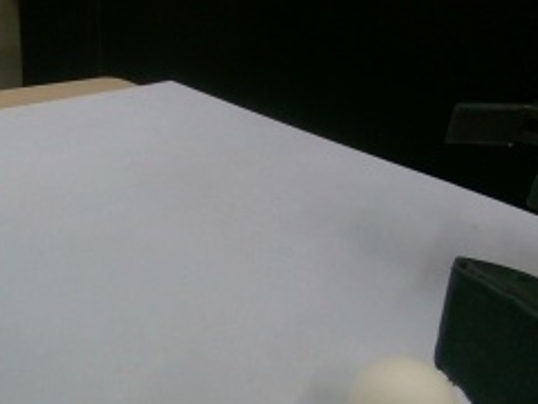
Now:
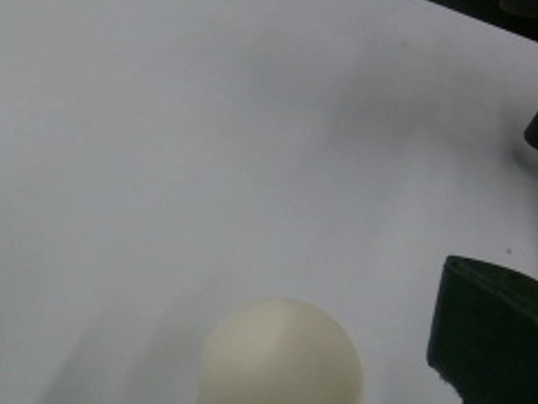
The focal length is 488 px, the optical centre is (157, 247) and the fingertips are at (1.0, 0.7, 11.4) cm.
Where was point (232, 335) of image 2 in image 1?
[374, 375]
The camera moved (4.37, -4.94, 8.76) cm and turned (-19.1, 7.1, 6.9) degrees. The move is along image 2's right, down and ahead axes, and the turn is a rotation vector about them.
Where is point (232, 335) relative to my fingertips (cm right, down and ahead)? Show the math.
Same point in image 1: (374, 375)
Lens distortion: small
With the camera's turn undone = (374, 375) rotated by (19.1, -7.1, -6.9) degrees = (304, 186)
Disparity in y = 186 − 335 = -149 px
Pixels from centre = 186 − 247 = -61 px
Depth = (focal length × move down − pixels from centre × move ahead) / disparity = (488 × (-4.94) − (-61) × 8.76) / (-149) = (-2410.72 − (-534.36)) / (-149) = -1876.36 / (-149) = 12.6 cm
Right of the camera = (x − centre x) × depth / focal length = (232 − 157) × 12.6 / 488 = 1.9 cm
Down from the camera = (y − centre y) × depth / focal length = (335 − 247) × 12.6 / 488 = 2.3 cm
Offset = (right, down, depth) − fingertips = (1.9, 2.3, 12.6) − (1.0, 0.7, 11.4) = (0.9, 1.6, 1.2) cm
Between the fingers? no
